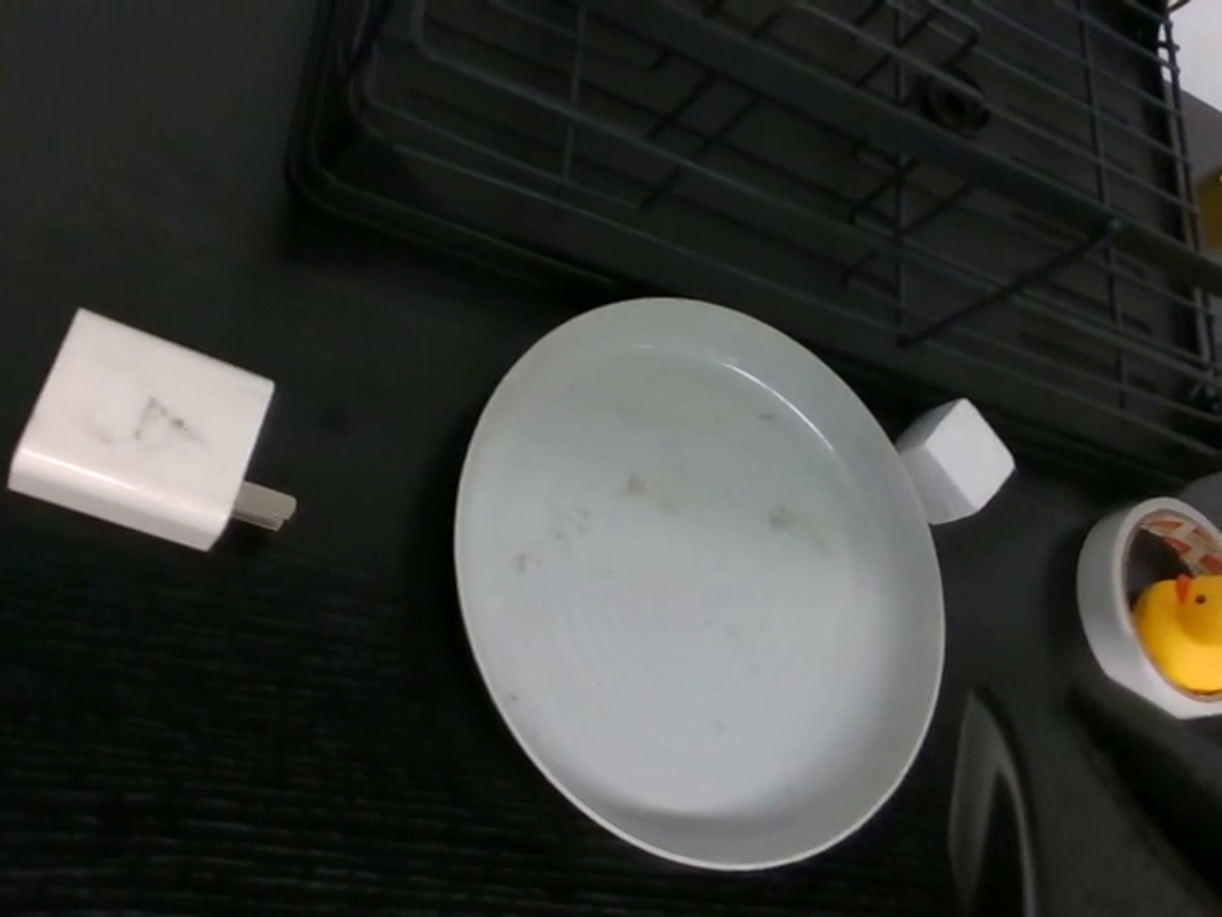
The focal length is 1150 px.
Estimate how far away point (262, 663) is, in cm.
33.7
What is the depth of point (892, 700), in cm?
42.8
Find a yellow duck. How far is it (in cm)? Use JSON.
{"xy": [1165, 612], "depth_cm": 48.9}
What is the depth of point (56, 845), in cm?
29.8
